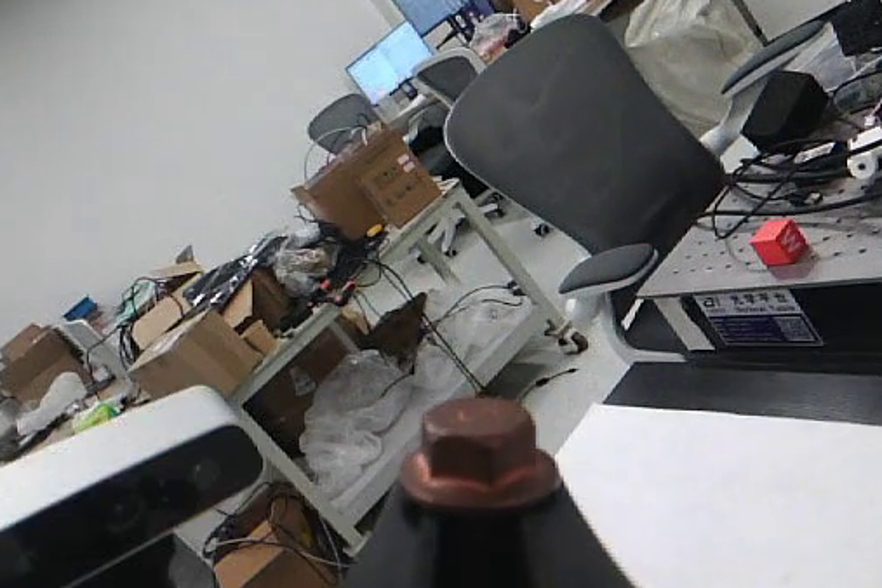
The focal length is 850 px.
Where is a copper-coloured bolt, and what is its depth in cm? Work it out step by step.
Position in the image: (479, 461)
Endpoints: (477, 398), (481, 508)
Span in pixels = √((481 − 477)² + (508 − 398)²) = 110 px
Physical span ≈ 1.4 cm
Depth = focal length × physical span ÷ span in pixels = 850 × 1.4 ÷ 110 = 10.8 cm
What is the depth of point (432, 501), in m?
0.100
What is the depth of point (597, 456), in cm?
74.5
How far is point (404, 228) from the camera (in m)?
1.617
